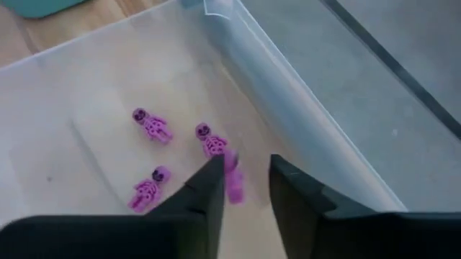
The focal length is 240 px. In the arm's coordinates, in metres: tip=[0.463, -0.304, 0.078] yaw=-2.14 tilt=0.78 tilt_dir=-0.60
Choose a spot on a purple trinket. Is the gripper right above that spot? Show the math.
Purple trinket: at (233, 176)
Where the gripper would land: (240, 190)
Gap right in the picture ~ -0.005 m
Gap up in the picture ~ 0.010 m
Picture right, in the arm's axes = (cos(yaw), sin(yaw)) = (cos(-2.14), sin(-2.14)) = (-0.539, -0.842)
Picture up, in the arm's axes = (-sin(yaw), cos(yaw)) = (0.842, -0.539)
Move = gap right * picture right + gap up * picture up = -0.005 * (-0.539, -0.842) + 0.010 * (0.842, -0.539) = (0.011, -0.001) m
Target = tip + move = (0.463, -0.304) + (0.011, -0.001) = (0.474, -0.305) m
Distance to move = sqrt(0.011**2 + (-0.001)**2) = 0.011 m
Lined up (within 0.02 m)? 0.011 < 0.02, so yes
